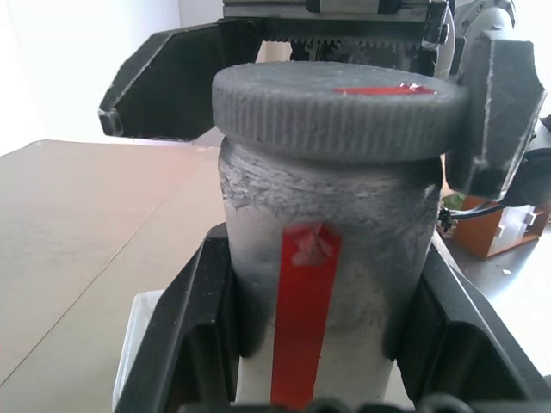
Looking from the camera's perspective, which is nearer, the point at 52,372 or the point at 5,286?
the point at 52,372

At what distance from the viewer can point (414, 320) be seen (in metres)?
0.07

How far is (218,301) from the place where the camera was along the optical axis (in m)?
0.06

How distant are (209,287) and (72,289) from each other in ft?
1.11

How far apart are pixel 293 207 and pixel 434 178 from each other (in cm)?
2.5

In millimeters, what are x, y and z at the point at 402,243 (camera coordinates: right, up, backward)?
(22, -6, -59)

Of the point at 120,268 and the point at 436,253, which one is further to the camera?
the point at 120,268

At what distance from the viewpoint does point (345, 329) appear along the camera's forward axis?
0.06 metres

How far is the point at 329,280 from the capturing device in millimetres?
59

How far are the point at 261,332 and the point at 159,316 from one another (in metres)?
0.02

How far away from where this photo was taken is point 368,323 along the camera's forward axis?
6.5 centimetres

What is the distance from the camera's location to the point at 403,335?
0.07 m

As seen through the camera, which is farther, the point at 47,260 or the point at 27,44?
the point at 27,44

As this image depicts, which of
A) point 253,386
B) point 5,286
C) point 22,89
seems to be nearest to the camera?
point 253,386

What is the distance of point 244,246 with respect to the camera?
64 mm

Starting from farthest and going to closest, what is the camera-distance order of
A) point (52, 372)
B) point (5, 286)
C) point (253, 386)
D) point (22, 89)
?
point (22, 89)
point (5, 286)
point (52, 372)
point (253, 386)

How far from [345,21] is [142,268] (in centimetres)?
34.2

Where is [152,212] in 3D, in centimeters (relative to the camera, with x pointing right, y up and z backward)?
(-17.5, -0.7, -47.9)

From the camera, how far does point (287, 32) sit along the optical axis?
103mm

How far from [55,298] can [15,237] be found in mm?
152

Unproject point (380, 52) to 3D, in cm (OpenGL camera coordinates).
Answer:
(3.0, 4.4, -9.6)

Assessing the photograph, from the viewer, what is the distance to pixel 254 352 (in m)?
0.07

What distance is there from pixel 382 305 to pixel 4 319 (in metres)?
0.36
